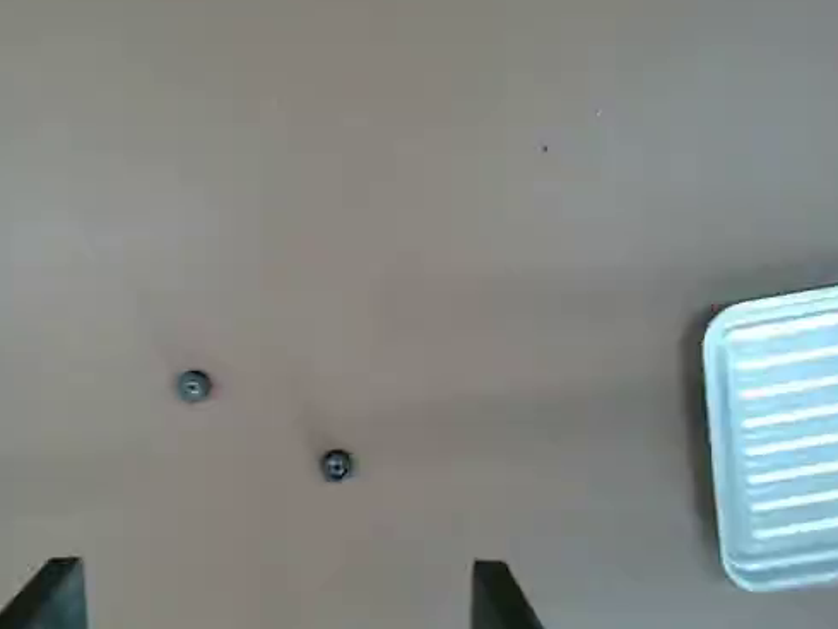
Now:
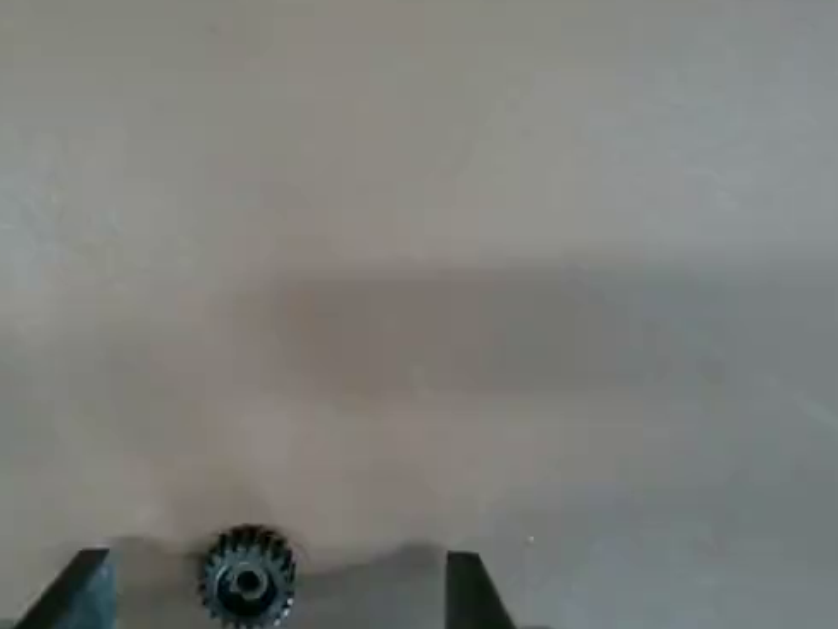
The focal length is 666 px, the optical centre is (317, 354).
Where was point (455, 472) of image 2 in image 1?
[407, 432]
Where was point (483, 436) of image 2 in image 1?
[416, 419]
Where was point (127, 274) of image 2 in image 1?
[293, 365]
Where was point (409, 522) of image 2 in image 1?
[391, 449]
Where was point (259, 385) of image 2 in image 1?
[338, 402]
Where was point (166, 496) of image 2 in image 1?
[305, 441]
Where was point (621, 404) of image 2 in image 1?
[464, 408]
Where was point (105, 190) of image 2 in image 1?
[286, 336]
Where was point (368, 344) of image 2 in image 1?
[376, 388]
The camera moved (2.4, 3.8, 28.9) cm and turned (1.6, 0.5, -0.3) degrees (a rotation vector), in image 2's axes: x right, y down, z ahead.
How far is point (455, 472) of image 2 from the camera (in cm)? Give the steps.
Same point in image 1: (407, 432)
Lens distortion: small
With the camera's turn undone = (407, 432) rotated by (-1.6, -0.5, 0.3) degrees = (401, 451)
Parallax in x = 401 - 455 = -54 px
Pixels from centre = 401 - 317 = 84 px
Depth = (focal length * move right - pixels from centre * move ahead) / parallax = (666 * 2.4 - 84 * 28.9) / (-54) = (1598.4 - 2427.6) / (-54) = -829.2 / (-54) = 15.4 cm
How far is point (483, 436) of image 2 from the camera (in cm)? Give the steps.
Same point in image 1: (416, 419)
Lens distortion: small
With the camera's turn undone = (416, 419) rotated by (-1.6, -0.5, 0.3) degrees = (410, 438)
Parallax in x = 410 - 483 = -73 px
Pixels from centre = 410 - 317 = 93 px
Depth = (focal length * move right - pixels from centre * move ahead) / parallax = (666 * 2.4 - 93 * 28.9) / (-73) = (1598.4 - 2687.7) / (-73) = -1089.3 / (-73) = 14.9 cm
